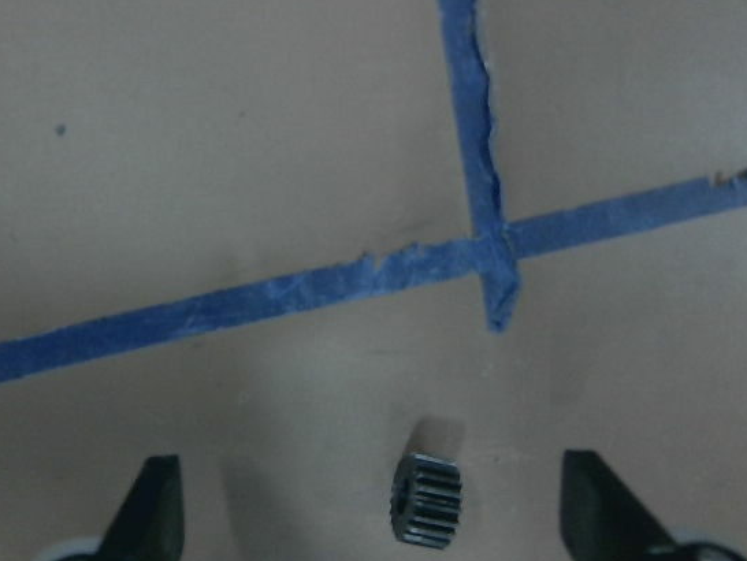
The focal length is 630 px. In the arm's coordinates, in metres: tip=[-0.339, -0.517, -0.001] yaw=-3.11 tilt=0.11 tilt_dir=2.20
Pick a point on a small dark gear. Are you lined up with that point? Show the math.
Small dark gear: at (427, 500)
Spot straight below the gripper: (363, 450)
Offset right in the image ~ 0.016 m
Offset up in the image ~ -0.009 m
Image right, in the arm's axes = (cos(yaw), sin(yaw)) = (cos(-3.11), sin(-3.11)) = (-1.000, -0.032)
Image up, in the arm's axes = (-sin(yaw), cos(yaw)) = (0.032, -1.000)
Move = offset right * image right + offset up * image up = 0.016 * (-1.000, -0.032) + (-0.009) * (0.032, -1.000) = (-0.016, 0.008) m
New position = tip + move = (-0.339, -0.517) + (-0.016, 0.008) = (-0.355, -0.509) m
Distance to move = sqrt((-0.016)**2 + 0.008**2) = 0.018 m
Lined up (within 0.02 m)? 0.018 < 0.02, so yes
